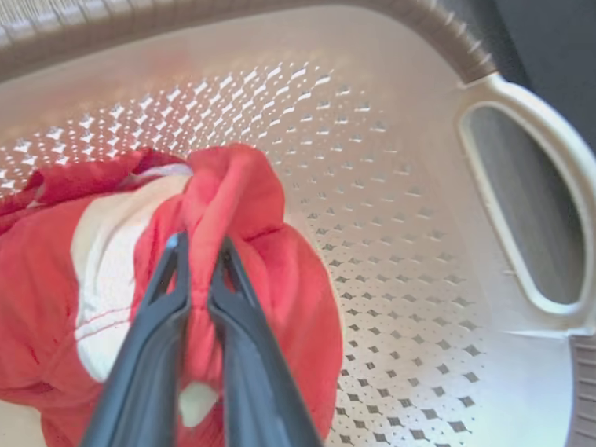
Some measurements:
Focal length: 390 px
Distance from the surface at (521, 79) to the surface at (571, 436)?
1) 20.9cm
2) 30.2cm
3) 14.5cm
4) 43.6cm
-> 2) 30.2cm
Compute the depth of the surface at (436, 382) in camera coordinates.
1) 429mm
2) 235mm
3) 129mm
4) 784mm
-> 2) 235mm
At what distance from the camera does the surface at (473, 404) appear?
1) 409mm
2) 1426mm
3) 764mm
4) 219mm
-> 4) 219mm
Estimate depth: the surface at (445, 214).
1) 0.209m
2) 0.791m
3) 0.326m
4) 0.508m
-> 1) 0.209m
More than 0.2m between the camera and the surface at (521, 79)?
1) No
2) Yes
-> 2) Yes
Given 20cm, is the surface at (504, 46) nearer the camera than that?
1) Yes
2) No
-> 2) No
